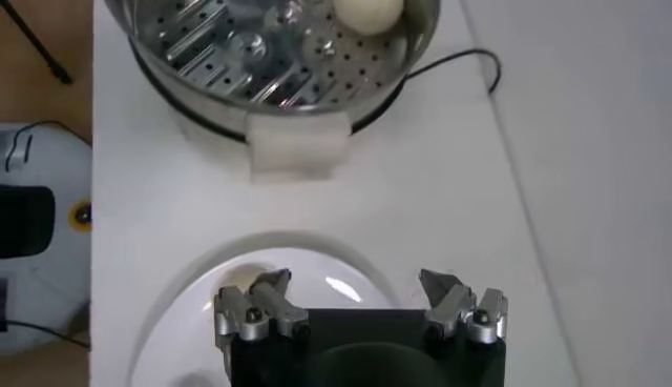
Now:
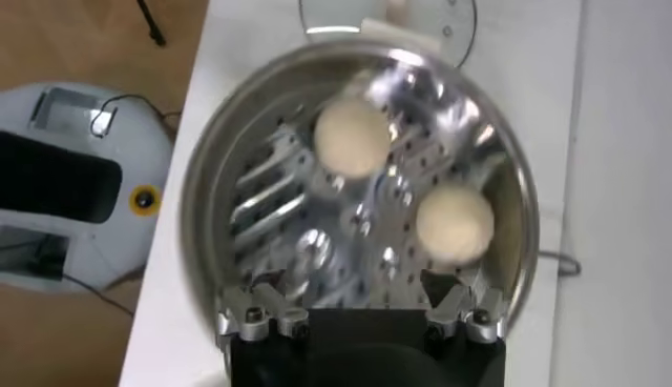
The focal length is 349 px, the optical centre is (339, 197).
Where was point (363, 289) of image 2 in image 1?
[306, 70]
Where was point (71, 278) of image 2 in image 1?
[19, 322]
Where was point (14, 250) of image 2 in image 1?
out of view
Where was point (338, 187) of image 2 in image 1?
out of view
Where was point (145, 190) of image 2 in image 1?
[84, 205]
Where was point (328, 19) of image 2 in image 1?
out of view
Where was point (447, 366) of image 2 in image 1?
on the gripper
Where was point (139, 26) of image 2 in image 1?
[37, 71]
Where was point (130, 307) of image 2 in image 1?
hidden
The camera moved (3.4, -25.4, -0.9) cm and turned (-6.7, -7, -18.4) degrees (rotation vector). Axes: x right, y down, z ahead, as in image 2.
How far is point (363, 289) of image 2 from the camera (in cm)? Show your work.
Same point in image 1: (306, 70)
Lens distortion: small
Corrected for the turn = (306, 70) rotated by (6.7, 7, 18.4) degrees = (398, 24)
Disparity in y = 24 - 289 = -265 px
Pixels from centre = 24 - 197 = -173 px
Depth = (focal length * move down - pixels from centre * move ahead) / disparity = (349 * (-25.4) - (-173) * (-0.9)) / (-265) = (-8864.6 - 155.7) / (-265) = -9020.3 / (-265) = 34.0 cm
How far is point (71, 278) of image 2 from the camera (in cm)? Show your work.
Same point in image 1: (19, 322)
Lens distortion: small
Corrected for the turn = (19, 322) rotated by (6.7, 7, 18.4) degrees = (80, 181)
Disparity in y = 181 - 278 = -97 px
Pixels from centre = 181 - 197 = -16 px
Depth = (focal length * move down - pixels from centre * move ahead) / disparity = (349 * (-25.4) - (-16) * (-0.9)) / (-97) = (-8864.6 - 14.4) / (-97) = -8879 / (-97) = 91.5 cm
